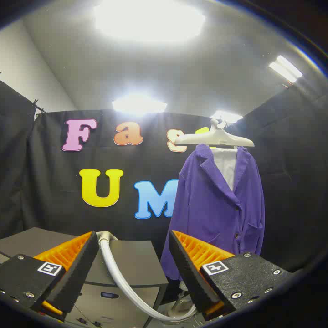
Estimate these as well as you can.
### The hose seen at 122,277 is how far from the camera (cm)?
20.6 cm

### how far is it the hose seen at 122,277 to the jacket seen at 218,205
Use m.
0.404 m

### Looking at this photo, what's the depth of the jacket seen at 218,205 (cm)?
49.3 cm

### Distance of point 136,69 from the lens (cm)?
202.8 cm

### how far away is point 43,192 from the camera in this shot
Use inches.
29.5 in

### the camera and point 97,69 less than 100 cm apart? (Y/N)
N

